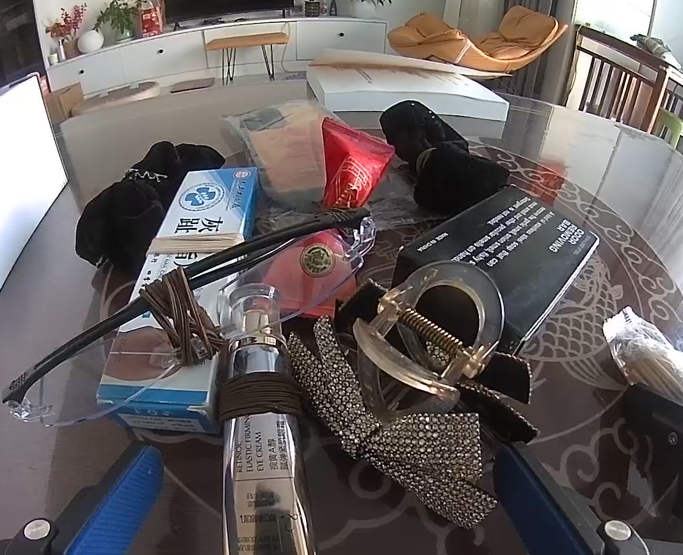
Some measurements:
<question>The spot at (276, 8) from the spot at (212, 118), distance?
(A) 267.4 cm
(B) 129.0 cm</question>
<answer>A</answer>
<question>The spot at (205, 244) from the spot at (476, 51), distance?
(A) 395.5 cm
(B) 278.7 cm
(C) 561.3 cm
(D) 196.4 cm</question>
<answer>D</answer>
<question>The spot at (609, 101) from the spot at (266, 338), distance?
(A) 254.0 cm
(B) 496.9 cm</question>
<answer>A</answer>
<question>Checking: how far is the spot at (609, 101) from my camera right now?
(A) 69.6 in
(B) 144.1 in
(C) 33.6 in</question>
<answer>A</answer>
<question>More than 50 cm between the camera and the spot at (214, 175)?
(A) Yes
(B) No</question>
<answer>B</answer>
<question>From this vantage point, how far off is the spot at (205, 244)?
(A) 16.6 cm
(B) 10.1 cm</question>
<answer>A</answer>
